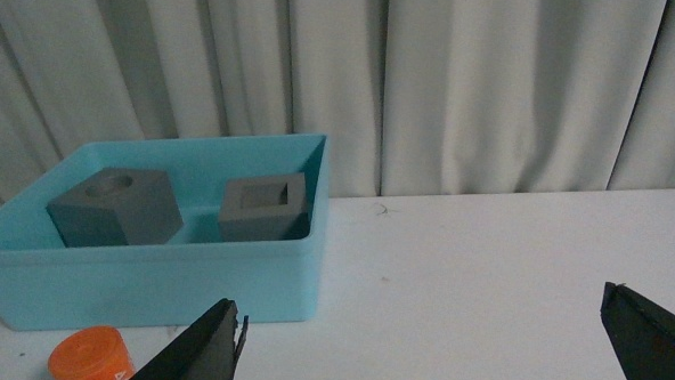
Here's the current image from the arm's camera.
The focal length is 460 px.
<question>For alignment with the orange cylinder at pixel x=89, y=365, is a left correction of the hand required? Answer yes or no.</question>
<answer>Yes.</answer>
<question>Tell me the sideways offset of the box at pixel x=54, y=285 relative to the end effector.</question>
<answer>Left: 286 mm.</answer>
<question>Please report the distance between the lens and the orange cylinder at pixel x=89, y=365.</question>
<answer>About 301 mm.</answer>
<question>Vertically, in the tool's frame, how far is it from the tool tip's line to the orange cylinder at pixel x=89, y=365?</question>
<answer>Down: 176 mm.</answer>
<question>By how much should the gripper move forward to bring its tips level with the box at pixel x=54, y=285?</question>
<answer>About 232 mm.</answer>
